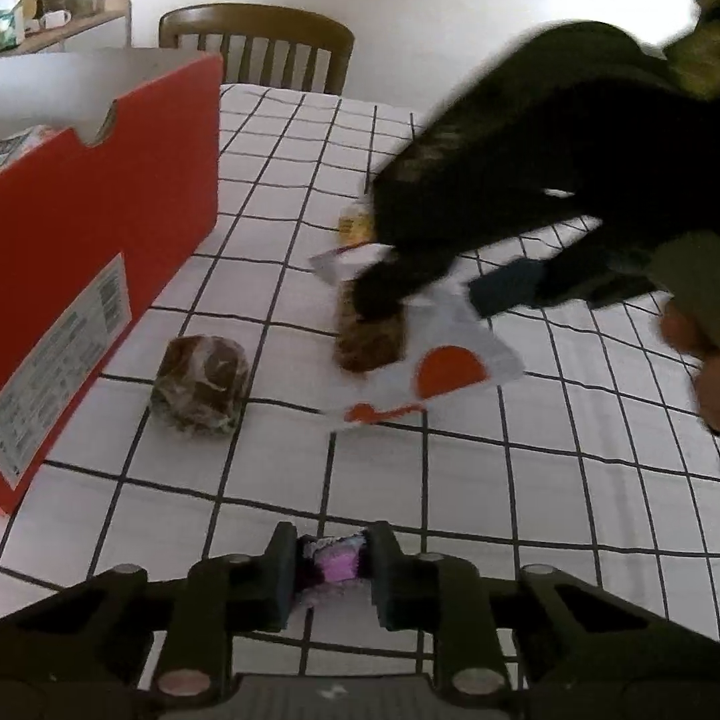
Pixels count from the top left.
<question>Sweeping across the picture rightward, which of the small purple candy seen at (333, 563) or the round brown wrapped cake seen at (201, 384) gets touched last?</question>
<answer>The small purple candy</answer>
<question>Which sideways nudge to the small purple candy seen at (333, 563) is the risky one with the round brown wrapped cake seen at (201, 384) nearby, left or right from the camera's view?</question>
<answer>Left</answer>
